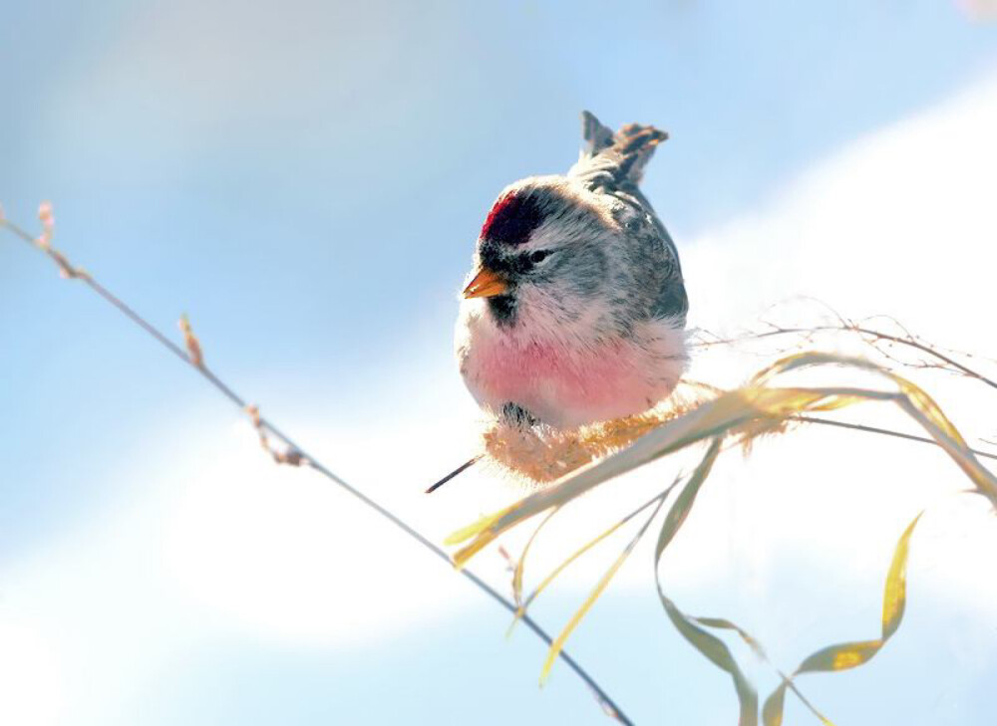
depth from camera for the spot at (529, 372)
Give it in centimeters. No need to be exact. 38 cm, roughly.
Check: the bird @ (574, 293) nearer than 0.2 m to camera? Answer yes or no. no
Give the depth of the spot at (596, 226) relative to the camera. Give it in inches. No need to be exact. Maybe 16 in.
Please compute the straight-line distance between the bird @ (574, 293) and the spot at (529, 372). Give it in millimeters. Just about 28 mm.
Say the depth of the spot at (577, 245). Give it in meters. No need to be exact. It's roughly 0.41 m from the lens.
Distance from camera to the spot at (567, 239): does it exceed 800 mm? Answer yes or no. no
